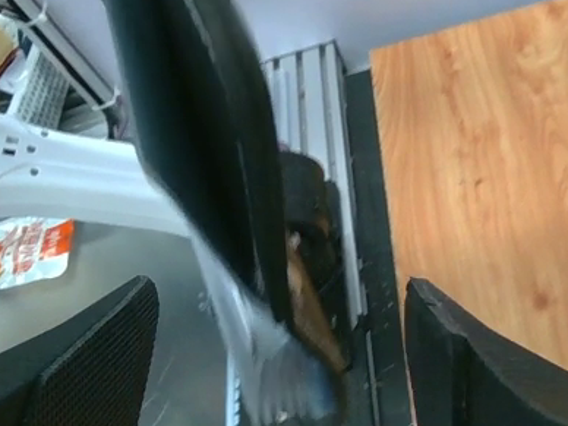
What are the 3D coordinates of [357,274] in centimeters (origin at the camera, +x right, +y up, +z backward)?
(6.9, -5.7, -58.3)

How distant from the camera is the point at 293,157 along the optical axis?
0.499m

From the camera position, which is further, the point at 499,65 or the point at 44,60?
the point at 44,60

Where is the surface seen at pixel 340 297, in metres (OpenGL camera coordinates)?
(0.052, -0.077, -0.569)

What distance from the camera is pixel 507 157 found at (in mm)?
584

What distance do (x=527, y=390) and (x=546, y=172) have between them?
1.732 ft

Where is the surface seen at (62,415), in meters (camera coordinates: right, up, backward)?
(-0.031, -0.029, -0.090)

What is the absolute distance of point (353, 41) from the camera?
0.758 m

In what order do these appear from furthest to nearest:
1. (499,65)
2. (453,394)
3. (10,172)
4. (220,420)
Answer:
(499,65), (220,420), (10,172), (453,394)

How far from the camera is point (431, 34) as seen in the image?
0.710 m

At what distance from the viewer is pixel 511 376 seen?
3.34 inches

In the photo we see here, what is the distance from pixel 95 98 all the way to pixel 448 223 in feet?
1.536

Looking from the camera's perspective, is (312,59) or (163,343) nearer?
(163,343)

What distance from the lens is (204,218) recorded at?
0.104m

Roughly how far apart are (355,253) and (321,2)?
303mm

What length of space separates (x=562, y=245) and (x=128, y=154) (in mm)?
358

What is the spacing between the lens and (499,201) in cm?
56.4

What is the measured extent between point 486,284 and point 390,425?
0.141m

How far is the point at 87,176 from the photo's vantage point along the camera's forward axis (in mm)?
442

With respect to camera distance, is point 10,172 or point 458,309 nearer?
point 458,309

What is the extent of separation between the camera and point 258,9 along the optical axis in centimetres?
72.2

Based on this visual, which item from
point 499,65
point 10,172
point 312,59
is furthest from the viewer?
point 312,59

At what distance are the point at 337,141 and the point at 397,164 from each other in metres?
0.079
